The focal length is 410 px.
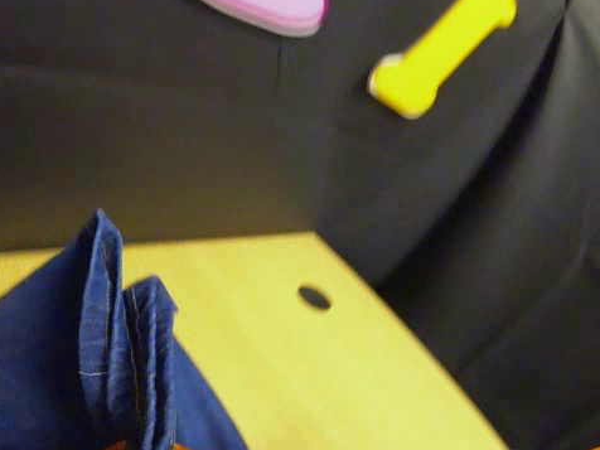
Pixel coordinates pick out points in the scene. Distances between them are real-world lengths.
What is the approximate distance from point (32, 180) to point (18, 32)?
147 millimetres

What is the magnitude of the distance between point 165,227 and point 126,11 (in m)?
0.27

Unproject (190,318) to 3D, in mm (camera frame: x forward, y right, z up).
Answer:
(395, -109, -108)

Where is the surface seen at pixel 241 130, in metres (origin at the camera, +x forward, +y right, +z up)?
(0.335, -0.045, 0.090)

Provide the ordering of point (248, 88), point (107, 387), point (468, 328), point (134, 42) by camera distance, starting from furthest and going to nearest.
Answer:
point (468, 328)
point (248, 88)
point (134, 42)
point (107, 387)

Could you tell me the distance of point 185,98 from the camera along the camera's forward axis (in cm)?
27.4

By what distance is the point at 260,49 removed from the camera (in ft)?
0.91

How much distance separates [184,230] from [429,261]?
557mm

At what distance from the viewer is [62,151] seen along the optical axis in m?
0.26

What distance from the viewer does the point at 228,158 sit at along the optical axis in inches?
14.11

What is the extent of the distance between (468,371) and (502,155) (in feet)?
1.92

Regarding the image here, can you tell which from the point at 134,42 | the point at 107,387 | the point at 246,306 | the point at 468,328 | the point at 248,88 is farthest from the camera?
the point at 468,328

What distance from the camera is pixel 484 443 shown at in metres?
0.47

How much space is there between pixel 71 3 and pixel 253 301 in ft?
1.28

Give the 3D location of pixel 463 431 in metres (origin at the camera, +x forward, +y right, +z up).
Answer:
(0.469, 0.256, -0.301)

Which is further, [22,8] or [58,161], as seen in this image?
[58,161]

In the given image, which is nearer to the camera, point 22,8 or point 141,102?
point 22,8

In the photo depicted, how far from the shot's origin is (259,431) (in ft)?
1.07

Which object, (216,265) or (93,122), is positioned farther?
(216,265)

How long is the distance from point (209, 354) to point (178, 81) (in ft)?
0.92

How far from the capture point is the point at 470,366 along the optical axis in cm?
90.0

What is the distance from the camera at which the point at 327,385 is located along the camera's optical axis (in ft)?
1.37

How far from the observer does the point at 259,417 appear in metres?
0.34
